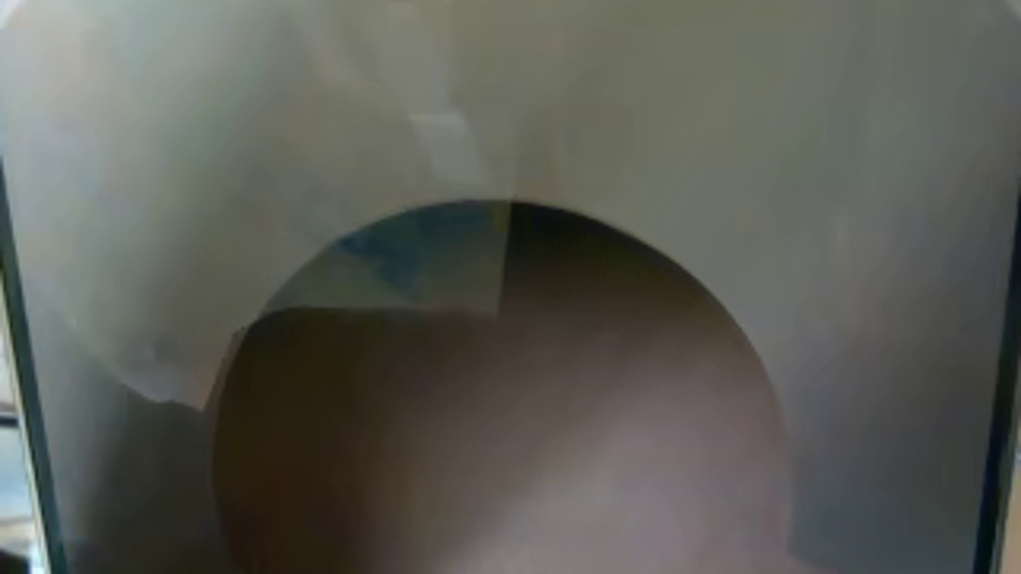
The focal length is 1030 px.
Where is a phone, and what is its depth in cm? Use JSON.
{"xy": [515, 128], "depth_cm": 7.1}
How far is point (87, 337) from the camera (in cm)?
7.5
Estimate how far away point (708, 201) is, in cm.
7.2
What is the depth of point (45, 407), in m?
0.076
